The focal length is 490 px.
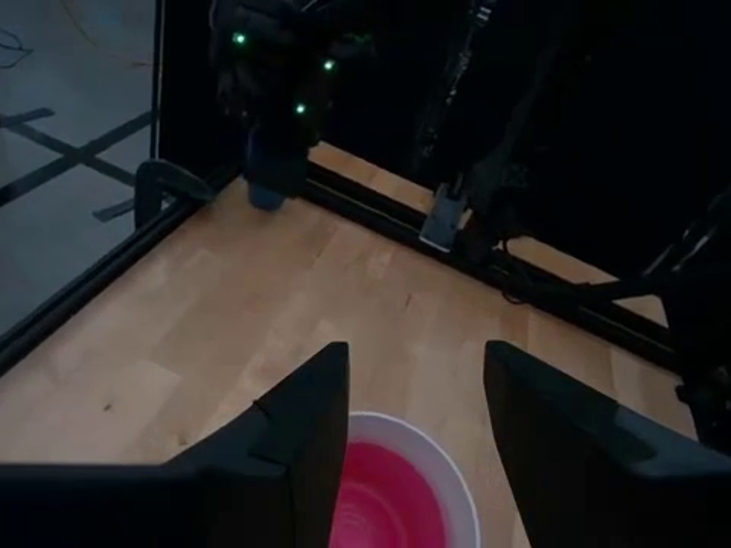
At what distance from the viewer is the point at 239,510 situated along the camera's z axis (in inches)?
1.68

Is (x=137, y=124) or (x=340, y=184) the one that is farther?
(x=137, y=124)

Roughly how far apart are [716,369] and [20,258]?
1687mm

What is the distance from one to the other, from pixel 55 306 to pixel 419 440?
35.6cm

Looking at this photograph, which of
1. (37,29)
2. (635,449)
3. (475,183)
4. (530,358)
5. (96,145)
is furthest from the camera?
(37,29)

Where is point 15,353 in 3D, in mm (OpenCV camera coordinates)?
(-300, 69, 422)

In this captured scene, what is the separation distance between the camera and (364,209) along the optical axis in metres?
0.745

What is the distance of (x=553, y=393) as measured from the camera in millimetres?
78

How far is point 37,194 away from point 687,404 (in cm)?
186.7

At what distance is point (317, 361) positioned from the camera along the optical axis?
0.094 metres

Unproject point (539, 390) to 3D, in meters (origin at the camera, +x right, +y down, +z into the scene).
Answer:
(0.028, 0.019, 0.079)

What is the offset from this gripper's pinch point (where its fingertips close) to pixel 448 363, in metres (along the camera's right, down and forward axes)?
(0.089, 0.087, 0.480)

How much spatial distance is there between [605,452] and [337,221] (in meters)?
0.674

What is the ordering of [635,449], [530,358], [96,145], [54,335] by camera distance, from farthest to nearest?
[96,145]
[54,335]
[530,358]
[635,449]

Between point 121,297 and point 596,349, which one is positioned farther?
point 596,349

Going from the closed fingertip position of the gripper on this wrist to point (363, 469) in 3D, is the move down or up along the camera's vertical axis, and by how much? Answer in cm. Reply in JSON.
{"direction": "down", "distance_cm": 13.3}

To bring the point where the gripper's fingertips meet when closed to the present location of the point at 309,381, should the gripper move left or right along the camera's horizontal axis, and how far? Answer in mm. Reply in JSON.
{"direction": "left", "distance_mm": 20}

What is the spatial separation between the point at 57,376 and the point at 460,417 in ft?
1.292

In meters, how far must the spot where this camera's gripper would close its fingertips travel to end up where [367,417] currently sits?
0.276

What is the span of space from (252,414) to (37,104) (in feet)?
7.842

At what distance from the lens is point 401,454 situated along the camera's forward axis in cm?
37.6

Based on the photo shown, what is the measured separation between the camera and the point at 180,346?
19.23 inches

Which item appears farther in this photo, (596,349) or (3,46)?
(3,46)

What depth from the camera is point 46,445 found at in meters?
0.384

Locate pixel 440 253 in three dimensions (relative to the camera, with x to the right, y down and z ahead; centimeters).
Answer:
(11.2, -3.0, 72.8)

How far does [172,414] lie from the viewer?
1.427ft

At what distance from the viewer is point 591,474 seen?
6.3 cm
